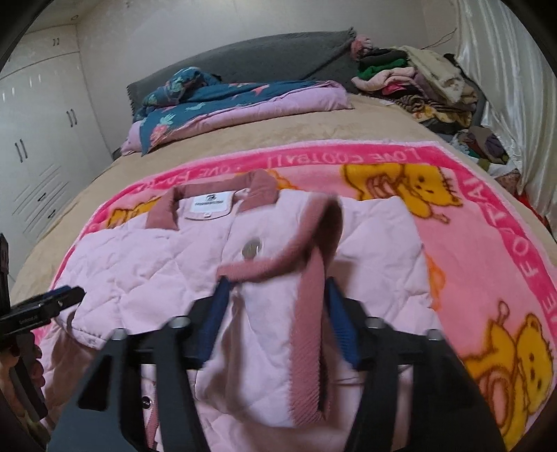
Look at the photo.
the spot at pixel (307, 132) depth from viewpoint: 68.2 cm.
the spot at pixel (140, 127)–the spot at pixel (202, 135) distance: 55.8 cm.
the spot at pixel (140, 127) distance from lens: 106.9 cm.
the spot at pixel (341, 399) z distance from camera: 11.1 cm.
